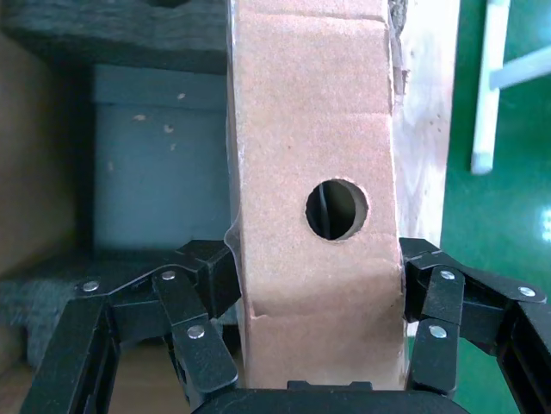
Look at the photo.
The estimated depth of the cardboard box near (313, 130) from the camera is 12.0 cm.
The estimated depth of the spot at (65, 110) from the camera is 42.1 cm.
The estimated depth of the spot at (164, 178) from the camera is 44.1 cm.
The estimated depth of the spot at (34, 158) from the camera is 38.9 cm.
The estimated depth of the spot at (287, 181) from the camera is 11.9 cm.
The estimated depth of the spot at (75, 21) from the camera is 34.0 cm.
